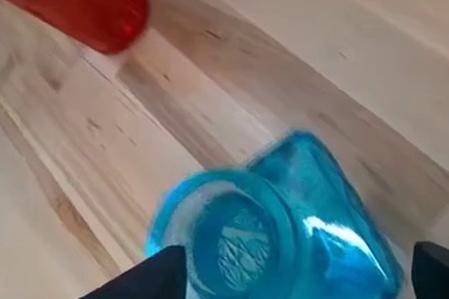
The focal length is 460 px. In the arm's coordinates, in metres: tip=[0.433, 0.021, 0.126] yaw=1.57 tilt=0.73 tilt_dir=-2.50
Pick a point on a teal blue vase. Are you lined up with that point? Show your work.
Teal blue vase: pixel (270, 254)
Where the gripper would land, going straight down: (354, 266)
Gap right in the image: about -0.017 m
Gap up in the image: about 0.003 m
Image right, in the arm's axes = (cos(yaw), sin(yaw)) = (cos(1.57), sin(1.57)) = (0.001, 1.000)
Image up, in the arm's axes = (-sin(yaw), cos(yaw)) = (-1.000, 0.001)
Move = gap right * image right + gap up * image up = -0.017 * (0.001, 1.000) + 0.003 * (-1.000, 0.001) = (-0.003, -0.017) m
Goal = tip + move = (0.433, 0.021) + (-0.003, -0.017) = (0.430, 0.004) m
Distance to move = sqrt((-0.003)^2 + (-0.017)^2) = 0.017 m
Lined up (within 0.02 m)? 0.017 < 0.02, so yes
